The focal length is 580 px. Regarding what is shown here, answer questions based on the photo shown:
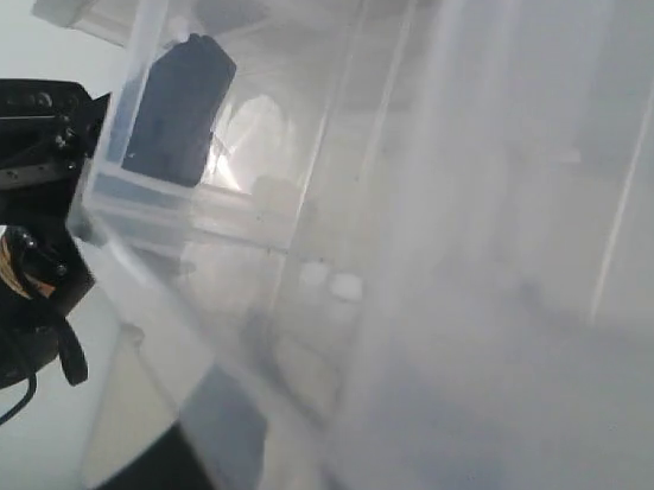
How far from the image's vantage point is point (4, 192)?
0.748 feet

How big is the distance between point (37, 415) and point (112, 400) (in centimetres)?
10.4

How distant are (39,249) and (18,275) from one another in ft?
0.070

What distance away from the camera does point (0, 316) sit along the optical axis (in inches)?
12.65

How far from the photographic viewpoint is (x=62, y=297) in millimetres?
315

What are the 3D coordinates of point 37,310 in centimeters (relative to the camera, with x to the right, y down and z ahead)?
(-15.7, 3.5, 31.8)

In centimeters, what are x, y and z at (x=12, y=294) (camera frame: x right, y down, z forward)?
(-16.8, 2.6, 31.4)

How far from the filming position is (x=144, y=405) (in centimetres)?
72.5

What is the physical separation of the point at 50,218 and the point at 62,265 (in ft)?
0.190

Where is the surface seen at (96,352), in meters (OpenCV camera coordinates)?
(-0.339, 0.158, 0.869)

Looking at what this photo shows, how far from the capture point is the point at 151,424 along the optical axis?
688 mm

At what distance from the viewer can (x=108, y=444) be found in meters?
0.803

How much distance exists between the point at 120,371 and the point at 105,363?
0.148 feet

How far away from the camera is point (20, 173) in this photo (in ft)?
0.778

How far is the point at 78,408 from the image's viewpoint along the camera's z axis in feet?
2.846

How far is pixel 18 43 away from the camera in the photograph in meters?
0.766
